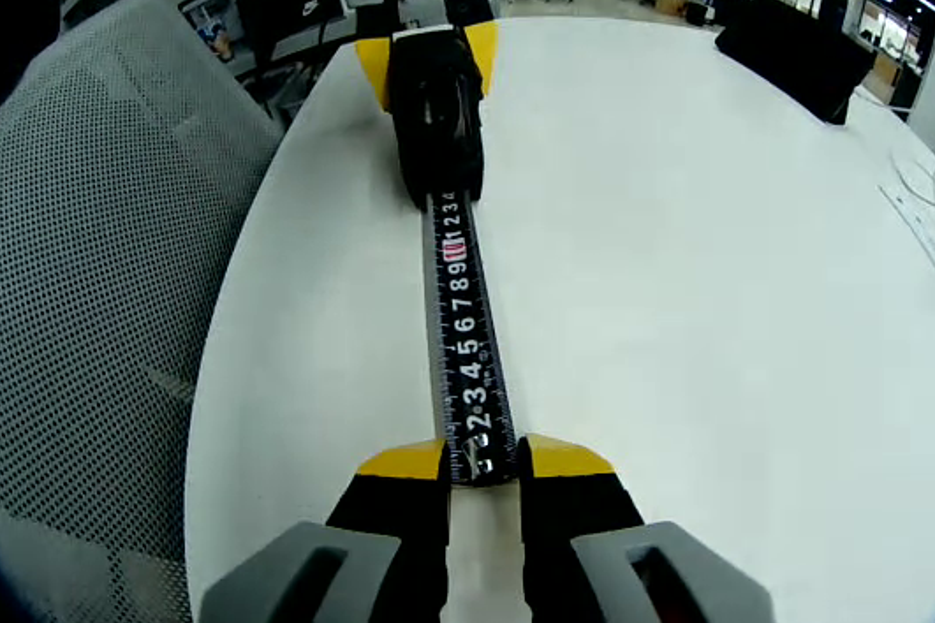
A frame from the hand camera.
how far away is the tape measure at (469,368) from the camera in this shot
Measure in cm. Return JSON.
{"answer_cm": 13.6}
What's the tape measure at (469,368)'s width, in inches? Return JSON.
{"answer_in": 0.9}
